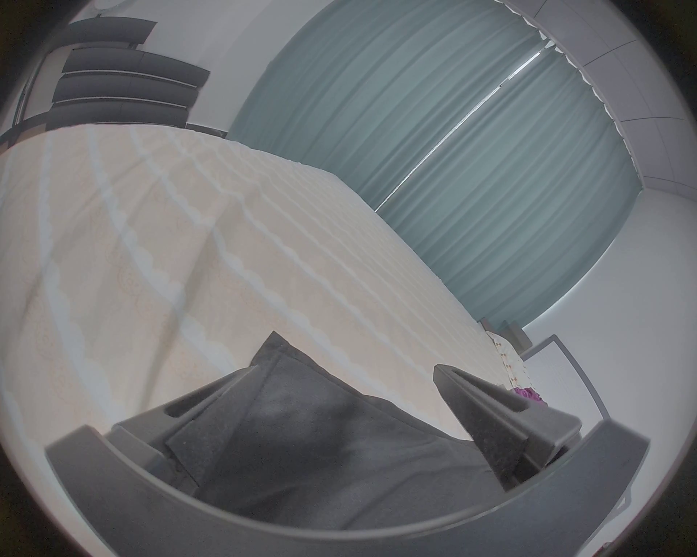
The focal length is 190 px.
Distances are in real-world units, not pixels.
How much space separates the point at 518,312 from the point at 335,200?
1.858 m

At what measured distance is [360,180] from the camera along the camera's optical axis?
1.286 m

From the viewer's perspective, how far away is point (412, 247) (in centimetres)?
136.5

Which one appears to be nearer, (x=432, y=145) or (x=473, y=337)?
(x=473, y=337)

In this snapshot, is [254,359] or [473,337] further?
[473,337]

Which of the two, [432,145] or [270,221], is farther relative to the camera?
[432,145]

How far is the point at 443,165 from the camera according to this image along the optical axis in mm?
1091

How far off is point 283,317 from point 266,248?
93mm

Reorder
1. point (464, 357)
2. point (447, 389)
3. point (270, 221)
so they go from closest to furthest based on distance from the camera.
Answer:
point (447, 389), point (270, 221), point (464, 357)

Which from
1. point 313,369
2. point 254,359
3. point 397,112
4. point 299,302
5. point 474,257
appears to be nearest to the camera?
point 254,359

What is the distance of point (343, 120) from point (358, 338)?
5.106 ft

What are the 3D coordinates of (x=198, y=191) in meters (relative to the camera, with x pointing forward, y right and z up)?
(0.187, -0.191, 0.112)

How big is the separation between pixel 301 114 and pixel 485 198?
1.558 meters

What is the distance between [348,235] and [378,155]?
108.7 cm

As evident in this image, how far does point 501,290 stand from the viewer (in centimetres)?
131.1

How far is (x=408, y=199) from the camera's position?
4.092ft

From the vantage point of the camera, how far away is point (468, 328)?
767mm

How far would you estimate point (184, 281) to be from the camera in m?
0.117

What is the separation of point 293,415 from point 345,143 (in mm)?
1552

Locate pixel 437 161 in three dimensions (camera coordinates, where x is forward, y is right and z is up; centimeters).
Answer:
(109.4, 61.0, 80.7)

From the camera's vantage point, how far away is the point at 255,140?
137.9 cm

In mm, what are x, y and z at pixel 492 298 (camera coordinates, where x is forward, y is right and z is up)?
(1360, 1220, -169)

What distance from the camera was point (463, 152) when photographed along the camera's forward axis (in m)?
1.019
